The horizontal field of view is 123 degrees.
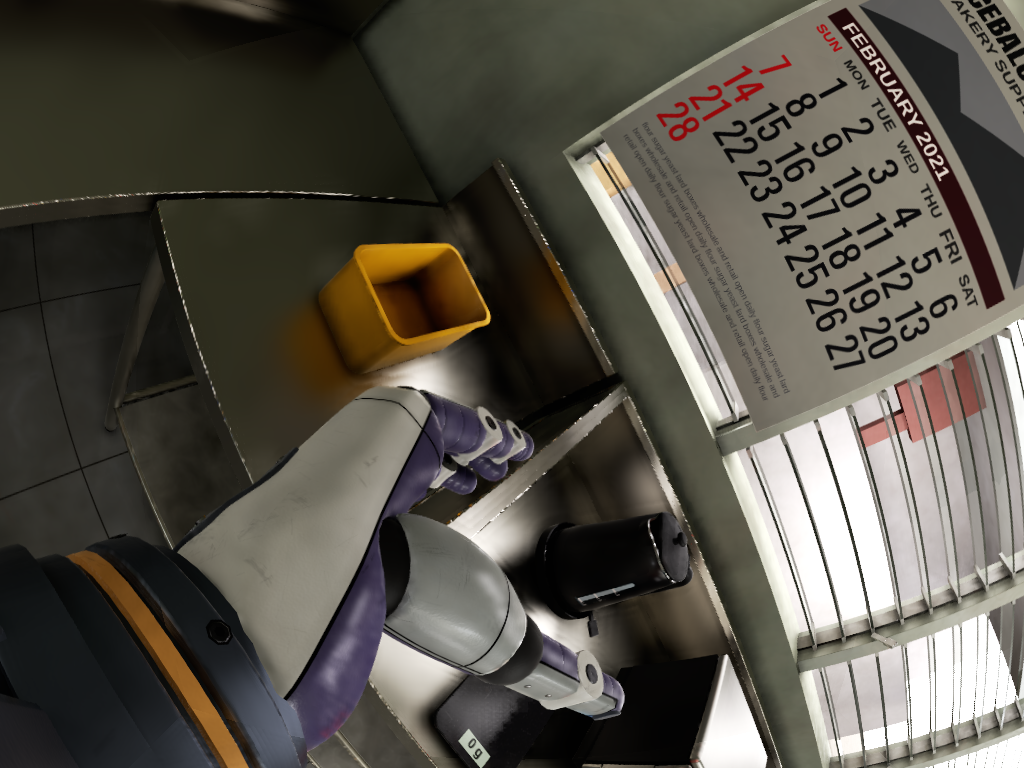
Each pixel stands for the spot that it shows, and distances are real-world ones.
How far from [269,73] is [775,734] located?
1965mm

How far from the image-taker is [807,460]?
2.430 meters

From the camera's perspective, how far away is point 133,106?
1.508 ft

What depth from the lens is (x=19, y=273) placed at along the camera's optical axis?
81.9 cm

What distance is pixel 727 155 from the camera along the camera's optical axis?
2.201 feet

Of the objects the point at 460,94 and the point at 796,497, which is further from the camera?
the point at 796,497

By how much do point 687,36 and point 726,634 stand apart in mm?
1220

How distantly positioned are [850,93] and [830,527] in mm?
2730

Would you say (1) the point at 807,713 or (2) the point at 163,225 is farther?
(1) the point at 807,713

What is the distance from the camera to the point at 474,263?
990mm

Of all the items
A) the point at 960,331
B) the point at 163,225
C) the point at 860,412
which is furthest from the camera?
the point at 860,412

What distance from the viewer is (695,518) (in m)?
0.912

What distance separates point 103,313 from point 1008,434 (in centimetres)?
417.3

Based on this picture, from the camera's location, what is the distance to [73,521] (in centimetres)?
79.7

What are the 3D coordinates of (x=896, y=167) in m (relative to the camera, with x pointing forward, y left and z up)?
(0.531, -0.611, 0.344)

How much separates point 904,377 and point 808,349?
226 mm

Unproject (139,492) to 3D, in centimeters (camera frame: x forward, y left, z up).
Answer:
(97.5, 98.6, -28.7)

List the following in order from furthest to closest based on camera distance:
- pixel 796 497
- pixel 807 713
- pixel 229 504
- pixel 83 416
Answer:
pixel 796 497 > pixel 83 416 > pixel 807 713 > pixel 229 504

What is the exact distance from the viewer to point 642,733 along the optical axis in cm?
59.8

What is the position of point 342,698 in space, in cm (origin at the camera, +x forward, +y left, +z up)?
(6.7, 3.0, -5.5)

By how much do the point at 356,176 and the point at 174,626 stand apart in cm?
90.4

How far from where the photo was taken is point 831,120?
1.856ft
